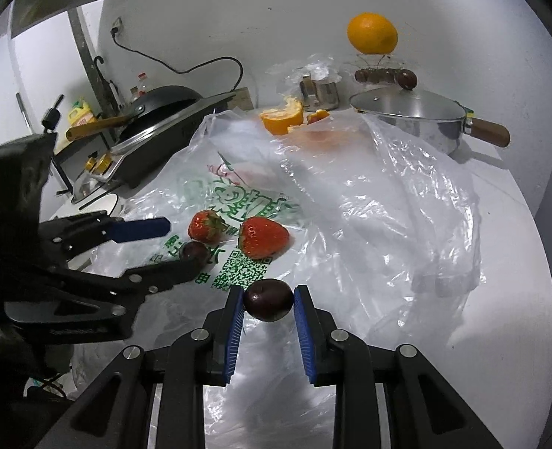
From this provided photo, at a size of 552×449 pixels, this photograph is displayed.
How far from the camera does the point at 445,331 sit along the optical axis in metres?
0.106

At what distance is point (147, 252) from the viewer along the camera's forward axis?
0.234 m

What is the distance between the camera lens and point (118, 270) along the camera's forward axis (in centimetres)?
22.1

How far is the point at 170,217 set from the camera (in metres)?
0.263

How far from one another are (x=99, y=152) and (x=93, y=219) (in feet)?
4.384

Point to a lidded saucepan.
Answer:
(409, 114)

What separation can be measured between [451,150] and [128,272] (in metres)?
0.340

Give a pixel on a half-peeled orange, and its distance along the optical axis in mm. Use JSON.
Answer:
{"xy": [282, 118], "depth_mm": 343}

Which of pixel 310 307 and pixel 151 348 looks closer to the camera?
pixel 310 307

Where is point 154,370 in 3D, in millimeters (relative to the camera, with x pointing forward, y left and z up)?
(58, 41, -49)

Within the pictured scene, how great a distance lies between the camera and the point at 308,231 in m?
0.194

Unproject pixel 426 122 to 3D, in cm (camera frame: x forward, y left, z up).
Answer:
(19.1, -16.3, 11.1)

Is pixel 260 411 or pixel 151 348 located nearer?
pixel 260 411

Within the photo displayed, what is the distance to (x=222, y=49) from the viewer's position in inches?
21.30

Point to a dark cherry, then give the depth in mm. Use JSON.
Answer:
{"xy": [267, 299], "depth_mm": 114}

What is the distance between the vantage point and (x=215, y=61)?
1.894 feet

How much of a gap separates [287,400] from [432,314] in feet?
0.346

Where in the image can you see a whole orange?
(373,33)

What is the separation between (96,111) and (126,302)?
1339 mm

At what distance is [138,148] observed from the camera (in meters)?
0.368

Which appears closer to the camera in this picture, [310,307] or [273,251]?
[310,307]
